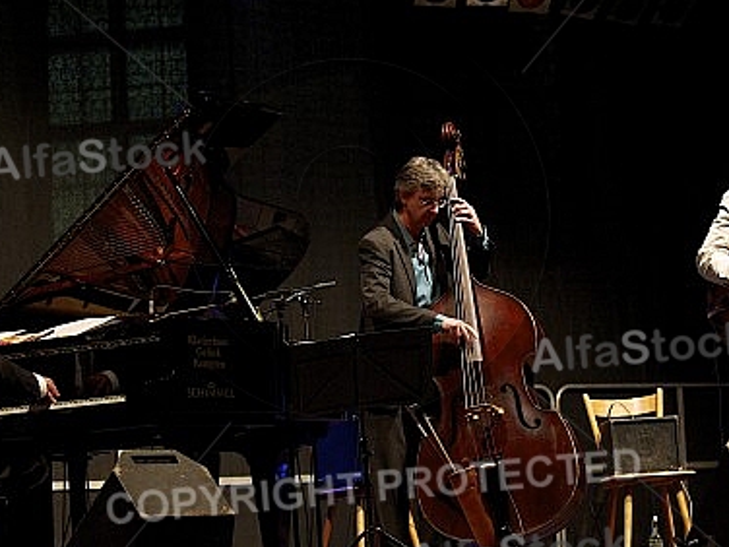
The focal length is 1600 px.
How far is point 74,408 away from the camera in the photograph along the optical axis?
5558mm

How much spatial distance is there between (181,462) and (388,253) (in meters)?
1.47

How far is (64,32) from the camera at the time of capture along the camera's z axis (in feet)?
28.2

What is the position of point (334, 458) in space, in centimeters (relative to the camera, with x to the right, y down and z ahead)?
(-13, 81, 701)

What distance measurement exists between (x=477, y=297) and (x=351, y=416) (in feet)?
2.15

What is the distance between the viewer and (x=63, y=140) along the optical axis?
856 cm

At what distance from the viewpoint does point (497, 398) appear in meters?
5.87

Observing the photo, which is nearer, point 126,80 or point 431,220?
point 431,220

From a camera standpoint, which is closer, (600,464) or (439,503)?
(439,503)

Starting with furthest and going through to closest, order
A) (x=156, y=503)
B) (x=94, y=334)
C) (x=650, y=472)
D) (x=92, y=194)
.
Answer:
(x=92, y=194), (x=650, y=472), (x=94, y=334), (x=156, y=503)

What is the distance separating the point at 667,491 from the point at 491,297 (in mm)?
1712

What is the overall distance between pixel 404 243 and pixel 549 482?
3.88 feet

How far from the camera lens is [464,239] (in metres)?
6.26

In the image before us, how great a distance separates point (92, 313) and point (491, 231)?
3493 millimetres

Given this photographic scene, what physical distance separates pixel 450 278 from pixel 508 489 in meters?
0.91

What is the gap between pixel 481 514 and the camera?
18.9 ft

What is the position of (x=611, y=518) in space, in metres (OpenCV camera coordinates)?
(1.10, 1.10, 7.18)

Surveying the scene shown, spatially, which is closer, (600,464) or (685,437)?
(600,464)

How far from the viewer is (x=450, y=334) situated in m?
5.84

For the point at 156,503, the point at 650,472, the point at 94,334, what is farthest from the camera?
the point at 650,472

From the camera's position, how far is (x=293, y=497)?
6206 mm

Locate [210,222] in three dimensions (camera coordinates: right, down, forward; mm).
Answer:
(-613, -204, 6382)

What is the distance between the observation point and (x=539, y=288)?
952 centimetres
